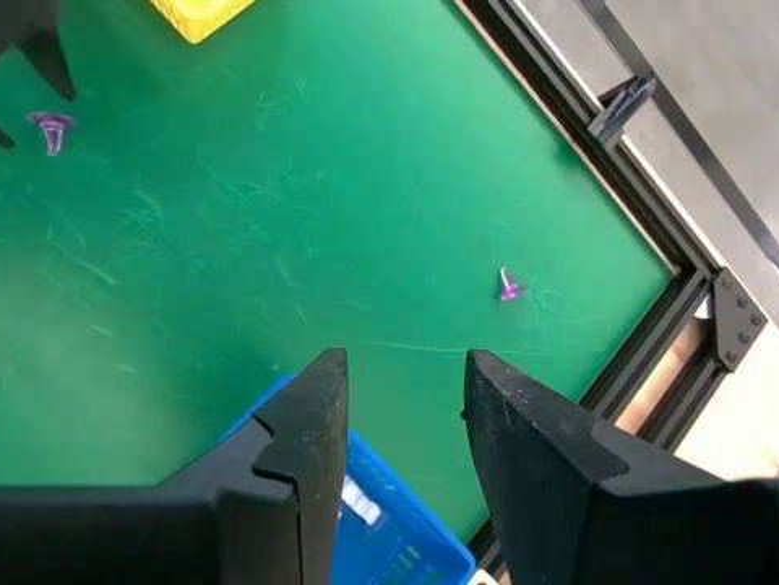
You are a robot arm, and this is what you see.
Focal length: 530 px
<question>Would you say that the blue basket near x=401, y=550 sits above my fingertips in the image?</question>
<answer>No.</answer>
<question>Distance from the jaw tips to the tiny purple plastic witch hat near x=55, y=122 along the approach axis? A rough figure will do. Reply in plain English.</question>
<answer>Looking down the gripper's axis, the fingertips are behind the tiny purple plastic witch hat near x=55, y=122 by 215 mm.</answer>
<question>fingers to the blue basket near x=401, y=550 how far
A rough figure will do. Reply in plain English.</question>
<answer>From the end effector fingertips to the blue basket it is 258 mm.</answer>
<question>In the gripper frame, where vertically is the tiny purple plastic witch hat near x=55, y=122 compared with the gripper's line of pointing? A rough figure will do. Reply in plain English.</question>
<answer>In gripper coordinates, the vertical delta from the gripper's pointing axis to the tiny purple plastic witch hat near x=55, y=122 is 39 mm up.</answer>
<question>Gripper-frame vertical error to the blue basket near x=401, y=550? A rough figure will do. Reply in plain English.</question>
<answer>The gripper's vertical error to the blue basket near x=401, y=550, expressed in its own frame, is 208 mm down.</answer>
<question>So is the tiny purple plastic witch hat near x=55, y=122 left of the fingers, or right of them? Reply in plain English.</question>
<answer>In this image, the tiny purple plastic witch hat near x=55, y=122 sits on the gripper's left.</answer>
